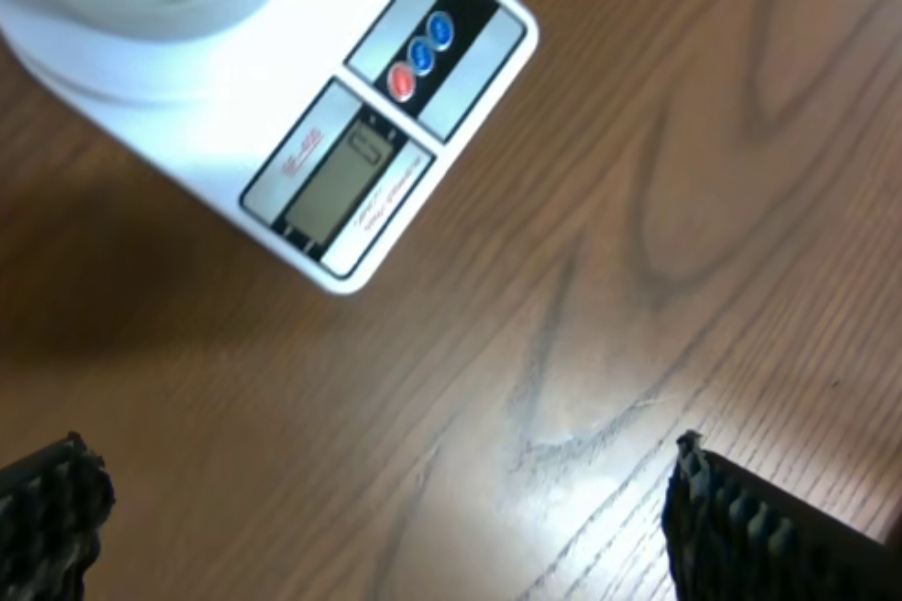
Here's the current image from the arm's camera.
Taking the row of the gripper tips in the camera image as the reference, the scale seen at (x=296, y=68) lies above it.
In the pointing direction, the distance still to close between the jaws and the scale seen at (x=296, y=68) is 18.7 cm.
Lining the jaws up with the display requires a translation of 1.2 cm to the left and 0.8 cm up.
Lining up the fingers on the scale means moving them 3.9 cm to the left and 3.9 cm up.
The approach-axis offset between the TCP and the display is 17.6 cm.
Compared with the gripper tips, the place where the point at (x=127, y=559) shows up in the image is lower.
